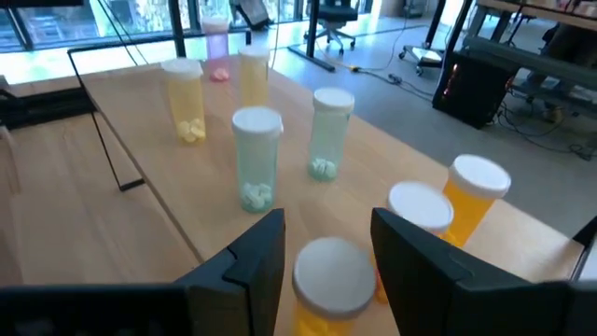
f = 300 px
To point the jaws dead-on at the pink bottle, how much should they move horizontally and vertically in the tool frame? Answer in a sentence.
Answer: In the plane at right angles to the fingers, the tool must move to align with the pink bottle by 0.100 meters to the left and 0.084 meters up.
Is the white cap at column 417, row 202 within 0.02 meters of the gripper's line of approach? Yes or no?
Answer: No
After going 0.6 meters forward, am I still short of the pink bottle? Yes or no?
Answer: No
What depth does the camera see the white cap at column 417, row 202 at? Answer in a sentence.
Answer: Measured from the camera, the white cap at column 417, row 202 is 0.130 meters away.
